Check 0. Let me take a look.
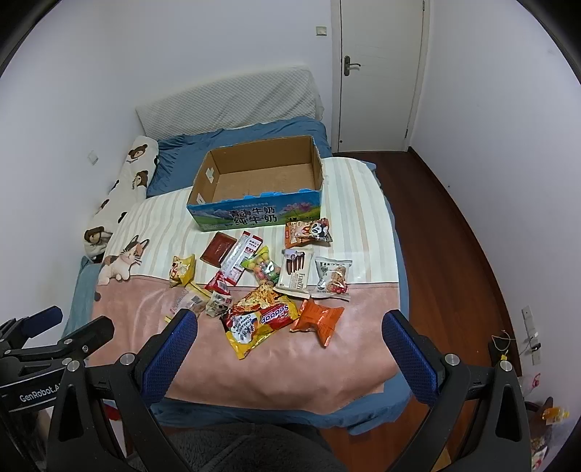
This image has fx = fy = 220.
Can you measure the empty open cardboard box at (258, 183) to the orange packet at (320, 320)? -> about 0.438 m
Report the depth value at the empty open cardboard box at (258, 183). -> about 0.654 m
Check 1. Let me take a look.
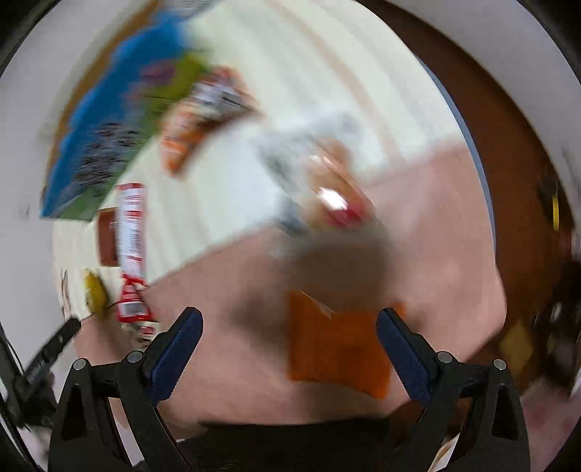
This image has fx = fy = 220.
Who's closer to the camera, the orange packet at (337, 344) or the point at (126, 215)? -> the orange packet at (337, 344)
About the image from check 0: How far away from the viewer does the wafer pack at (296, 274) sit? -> about 0.468 m
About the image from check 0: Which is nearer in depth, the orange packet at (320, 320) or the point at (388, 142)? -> the orange packet at (320, 320)
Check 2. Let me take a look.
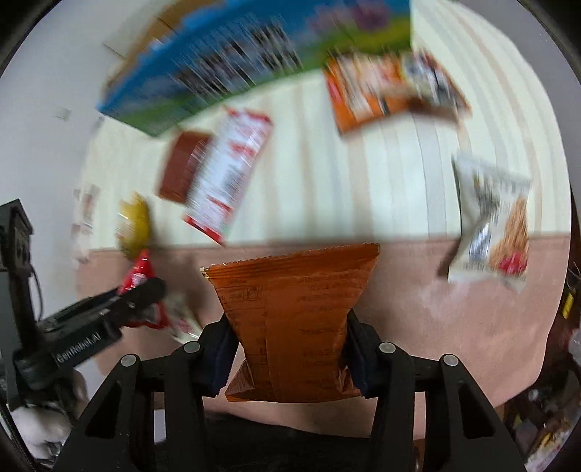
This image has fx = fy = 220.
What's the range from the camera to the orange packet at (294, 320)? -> about 0.087 m
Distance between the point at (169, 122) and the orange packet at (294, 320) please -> about 0.281 m
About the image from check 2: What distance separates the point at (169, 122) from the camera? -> about 0.227 m
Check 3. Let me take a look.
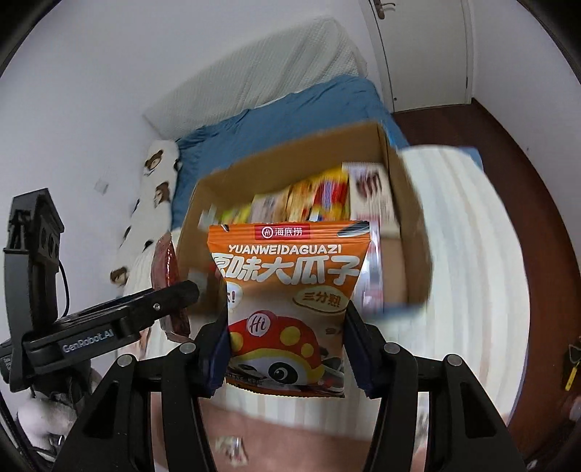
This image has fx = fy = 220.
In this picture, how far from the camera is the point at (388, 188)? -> about 0.281 m
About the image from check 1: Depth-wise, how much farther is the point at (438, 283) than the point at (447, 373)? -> about 0.100 m
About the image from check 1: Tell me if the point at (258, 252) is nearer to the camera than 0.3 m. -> yes
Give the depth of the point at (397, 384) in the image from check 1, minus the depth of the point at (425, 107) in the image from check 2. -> 0.054 m
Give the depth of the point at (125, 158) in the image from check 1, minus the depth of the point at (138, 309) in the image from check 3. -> 0.138 m
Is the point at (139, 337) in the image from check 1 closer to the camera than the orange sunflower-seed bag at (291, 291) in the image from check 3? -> no
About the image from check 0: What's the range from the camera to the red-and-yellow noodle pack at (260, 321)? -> about 0.426 m
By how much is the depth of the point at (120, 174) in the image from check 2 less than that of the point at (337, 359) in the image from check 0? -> 0.105 m
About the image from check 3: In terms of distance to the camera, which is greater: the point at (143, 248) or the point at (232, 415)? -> the point at (143, 248)
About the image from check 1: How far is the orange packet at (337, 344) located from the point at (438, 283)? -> about 0.104 m
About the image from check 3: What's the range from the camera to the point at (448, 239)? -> about 0.244 m
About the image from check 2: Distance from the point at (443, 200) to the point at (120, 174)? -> about 0.441 m
